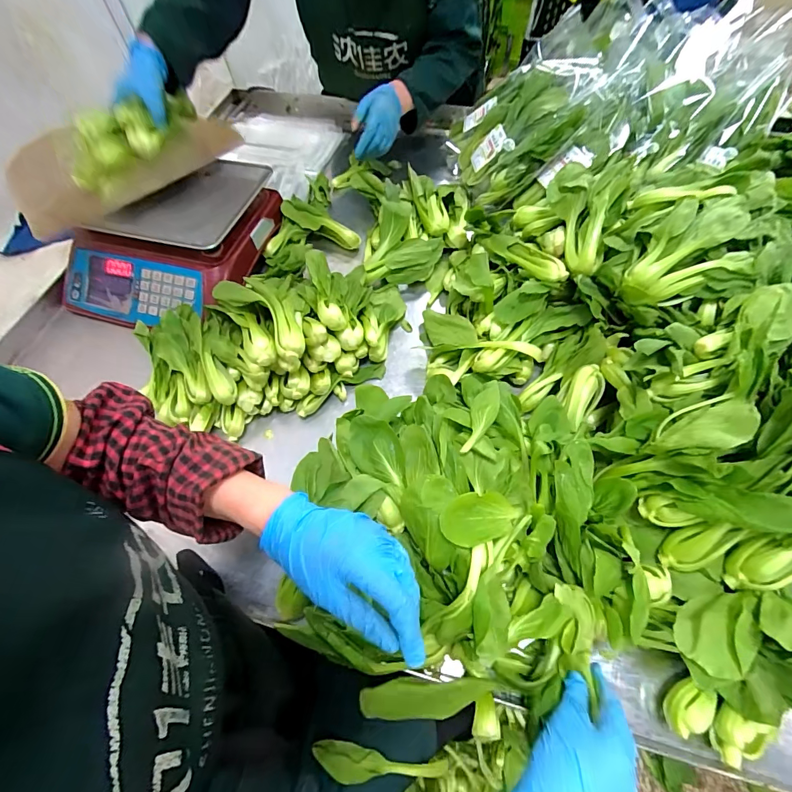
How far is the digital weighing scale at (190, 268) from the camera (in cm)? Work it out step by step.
Edge pixels: (63, 305), (281, 196)
Actual size ≈ 45.4 cm
Size in the image = sqrt((281 - 63)^2 + (305 - 196)^2) = 244 px
Focal length ≈ 390 px
Distance from the camera = focal length * actual size / size in the image = 390 * 45.4 / 244 = 72.6 cm
